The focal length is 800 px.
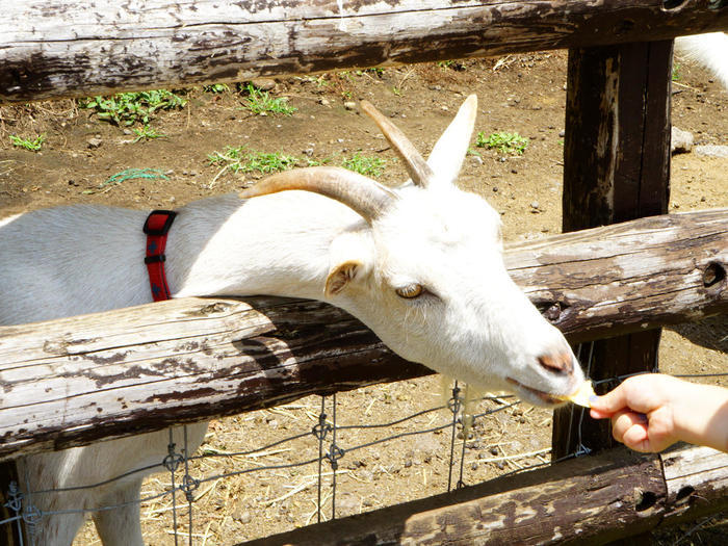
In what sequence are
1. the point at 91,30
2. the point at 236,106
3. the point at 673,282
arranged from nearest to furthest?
1. the point at 91,30
2. the point at 673,282
3. the point at 236,106

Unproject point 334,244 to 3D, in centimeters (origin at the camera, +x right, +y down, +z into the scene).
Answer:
(-8, -8, 216)

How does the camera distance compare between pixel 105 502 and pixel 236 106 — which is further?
pixel 236 106

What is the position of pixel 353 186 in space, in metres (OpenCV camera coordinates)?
(-0.03, -0.23, 2.13)

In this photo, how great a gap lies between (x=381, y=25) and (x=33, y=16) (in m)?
0.93

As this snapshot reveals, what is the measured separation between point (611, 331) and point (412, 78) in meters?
5.76

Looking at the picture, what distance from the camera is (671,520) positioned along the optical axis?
9.09ft

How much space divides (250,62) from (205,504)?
2.24 meters

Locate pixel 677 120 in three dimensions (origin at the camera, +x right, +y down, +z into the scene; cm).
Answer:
(291, -142, 740)

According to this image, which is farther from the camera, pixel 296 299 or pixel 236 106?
pixel 236 106

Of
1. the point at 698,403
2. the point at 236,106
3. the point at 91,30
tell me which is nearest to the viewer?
the point at 698,403

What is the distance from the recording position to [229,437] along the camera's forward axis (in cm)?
406

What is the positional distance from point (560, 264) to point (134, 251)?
1343mm

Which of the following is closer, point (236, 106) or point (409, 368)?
point (409, 368)

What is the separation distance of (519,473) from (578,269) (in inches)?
29.3

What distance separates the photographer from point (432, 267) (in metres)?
2.10

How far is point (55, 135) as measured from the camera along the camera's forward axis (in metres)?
6.46

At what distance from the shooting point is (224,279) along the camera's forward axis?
2389mm

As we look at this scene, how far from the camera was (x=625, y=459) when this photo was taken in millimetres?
2734

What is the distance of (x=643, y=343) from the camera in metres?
2.82

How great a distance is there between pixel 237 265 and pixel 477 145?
4.58m

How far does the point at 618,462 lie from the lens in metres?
2.72

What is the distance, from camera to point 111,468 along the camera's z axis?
101 inches
